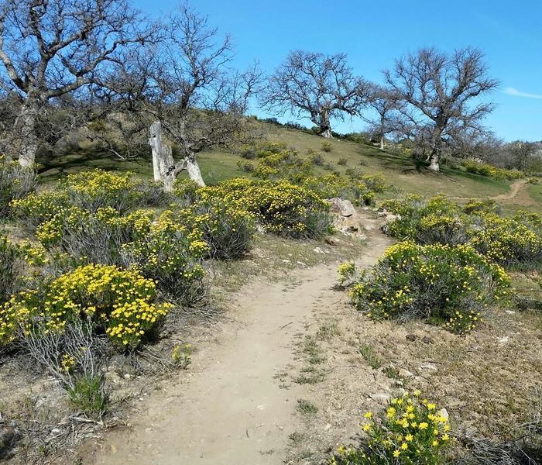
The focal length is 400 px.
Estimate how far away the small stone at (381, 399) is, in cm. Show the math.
Opposite edges: (369, 396), (391, 396)
True span ≈ 23.3 cm
Apparent span = 391 - 369 = 22 px
Depth = focal length × true span / apparent span = 400 × 23.3 / 22 = 423.6 cm
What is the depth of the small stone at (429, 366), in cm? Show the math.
Opposite edges: (420, 365), (437, 368)
True span ≈ 21.3 cm
Apparent span = √((437 - 420)² + (368 - 365)²) = 17 px
Depth = focal length × true span / apparent span = 400 × 21.3 / 17 = 501.2 cm
